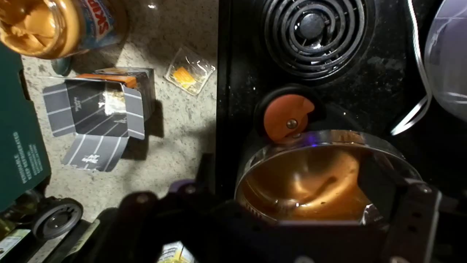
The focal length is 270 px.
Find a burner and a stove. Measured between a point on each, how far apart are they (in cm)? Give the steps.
Burner: at (311, 25), depth: about 40.4 cm
Stove: at (240, 65), depth: about 44.2 cm
Offset in the image plane: about 11.8 cm
Depth offset = 44.2 - 40.4 = 3.8 cm
Distance = sqrt(offset in the image plane^2 + depth offset^2) = sqrt(11.8^2 + 3.8^2) = 12.4 cm
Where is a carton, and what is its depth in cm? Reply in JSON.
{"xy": [100, 105], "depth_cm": 47.8}
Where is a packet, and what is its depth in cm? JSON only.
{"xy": [188, 75], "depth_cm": 49.2}
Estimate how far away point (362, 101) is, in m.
0.453
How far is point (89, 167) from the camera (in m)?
0.379
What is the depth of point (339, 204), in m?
0.367
